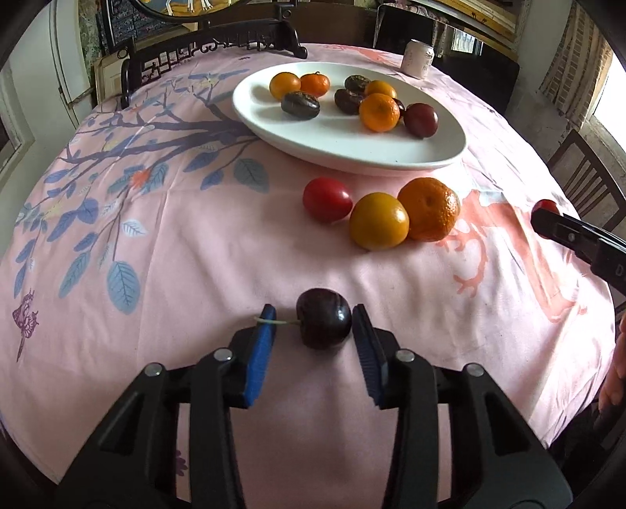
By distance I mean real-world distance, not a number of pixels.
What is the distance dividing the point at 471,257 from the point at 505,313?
5.4 cm

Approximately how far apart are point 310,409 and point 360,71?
1.292ft

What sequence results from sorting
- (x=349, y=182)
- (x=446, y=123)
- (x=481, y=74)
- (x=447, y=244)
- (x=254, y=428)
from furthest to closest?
(x=481, y=74) > (x=446, y=123) > (x=349, y=182) > (x=447, y=244) > (x=254, y=428)

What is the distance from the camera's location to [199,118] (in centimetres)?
23.1

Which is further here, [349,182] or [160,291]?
[349,182]

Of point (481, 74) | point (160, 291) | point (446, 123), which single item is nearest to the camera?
point (160, 291)

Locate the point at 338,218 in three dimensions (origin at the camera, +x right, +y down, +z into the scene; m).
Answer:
(0.016, -0.019, 0.154)

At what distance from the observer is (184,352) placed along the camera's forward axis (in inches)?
4.30

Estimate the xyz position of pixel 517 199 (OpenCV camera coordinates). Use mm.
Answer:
(240, -57, 203)

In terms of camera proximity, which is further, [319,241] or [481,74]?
[481,74]

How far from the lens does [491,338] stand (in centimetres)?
12.5

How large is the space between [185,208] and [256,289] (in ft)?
0.279

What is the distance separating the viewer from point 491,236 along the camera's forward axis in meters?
0.172

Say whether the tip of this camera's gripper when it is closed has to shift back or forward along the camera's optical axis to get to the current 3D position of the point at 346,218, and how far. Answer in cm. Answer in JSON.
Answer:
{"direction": "forward", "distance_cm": 3.5}

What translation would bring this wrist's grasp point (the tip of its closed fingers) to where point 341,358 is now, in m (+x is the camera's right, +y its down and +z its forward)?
(0.015, 0.023, -0.013)

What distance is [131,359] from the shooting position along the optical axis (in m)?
0.100

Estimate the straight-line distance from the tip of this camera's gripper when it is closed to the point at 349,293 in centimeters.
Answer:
2.4

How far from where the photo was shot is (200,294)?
0.128 m

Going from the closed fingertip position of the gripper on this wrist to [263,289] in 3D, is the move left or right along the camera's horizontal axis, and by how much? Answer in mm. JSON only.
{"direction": "left", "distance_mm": 28}

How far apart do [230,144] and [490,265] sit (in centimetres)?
25.3

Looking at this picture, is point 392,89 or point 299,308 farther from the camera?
point 392,89

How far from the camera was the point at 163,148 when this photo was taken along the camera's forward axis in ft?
0.655

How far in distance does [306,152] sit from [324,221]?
0.049 meters

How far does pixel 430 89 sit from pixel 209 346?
47.8cm

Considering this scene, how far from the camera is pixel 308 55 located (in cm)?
41.2

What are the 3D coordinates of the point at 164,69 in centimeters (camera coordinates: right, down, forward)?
(-30.4, -36.8, 31.8)

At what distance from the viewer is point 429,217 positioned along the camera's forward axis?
13.9 centimetres
